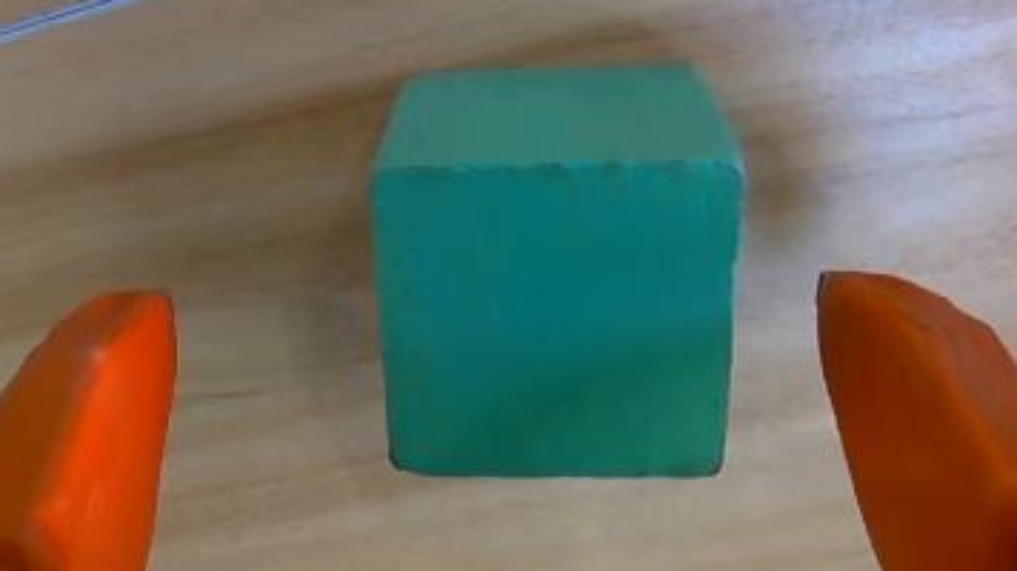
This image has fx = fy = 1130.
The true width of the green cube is 3.9cm.
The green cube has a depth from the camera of 12.3cm.
